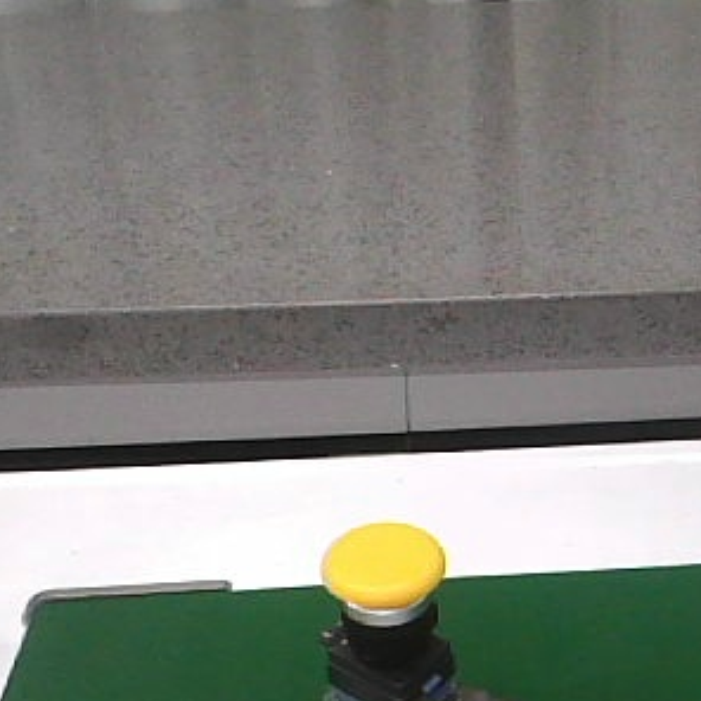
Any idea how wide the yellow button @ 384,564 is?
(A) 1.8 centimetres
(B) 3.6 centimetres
B
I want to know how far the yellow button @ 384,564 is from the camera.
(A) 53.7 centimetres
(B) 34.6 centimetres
B
